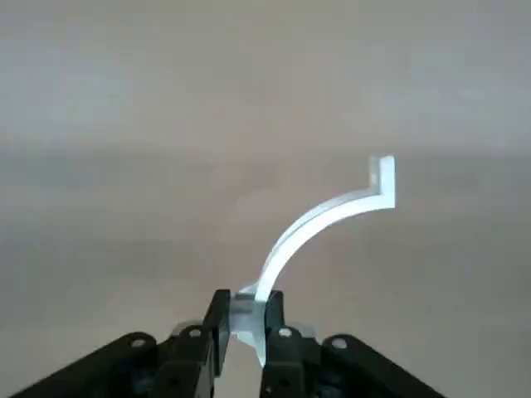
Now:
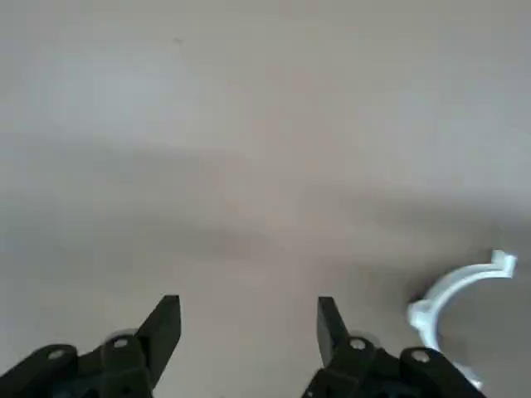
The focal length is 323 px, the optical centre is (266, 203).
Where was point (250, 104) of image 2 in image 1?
[144, 46]
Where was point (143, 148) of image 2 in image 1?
[9, 125]
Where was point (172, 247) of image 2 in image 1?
[81, 248]
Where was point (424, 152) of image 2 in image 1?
[369, 80]
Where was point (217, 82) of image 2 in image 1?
[93, 20]
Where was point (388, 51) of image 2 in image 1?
out of view
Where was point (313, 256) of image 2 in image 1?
[258, 228]
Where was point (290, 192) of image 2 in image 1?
[217, 154]
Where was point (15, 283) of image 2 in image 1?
out of view
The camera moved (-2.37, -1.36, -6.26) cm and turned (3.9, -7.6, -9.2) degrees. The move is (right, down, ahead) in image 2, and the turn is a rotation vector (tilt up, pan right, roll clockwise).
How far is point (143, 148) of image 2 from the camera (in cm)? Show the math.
In image 1: (9, 125)
Lens distortion: small
With the camera's turn undone = (9, 125) rotated by (-3.9, 7.6, 9.2) degrees = (88, 121)
Shift in x = 88 − 143 = -55 px
Pixels from centre = 88 − 266 = -178 px
Depth = (focal length × move right − pixels from centre × move ahead) ÷ shift = (323 × (-2.37) − (-178) × (-6.26)) ÷ (-55) = (-765.51 − 1114.28) ÷ (-55) = -1879.79 ÷ (-55) = 34.2 cm
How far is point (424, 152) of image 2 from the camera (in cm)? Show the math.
In image 1: (369, 80)
Lens distortion: small
With the camera's turn undone = (369, 80) rotated by (-3.9, 7.6, 9.2) degrees = (433, 120)
Shift in y = 120 − 152 = -32 px
Pixels from centre = 120 − 203 = -83 px
Depth = (focal length × move down − pixels from centre × move ahead) ÷ shift = (323 × (-1.36) − (-83) × (-6.26)) ÷ (-32) = (-439.28 − 519.58) ÷ (-32) = -958.86 ÷ (-32) = 30.0 cm
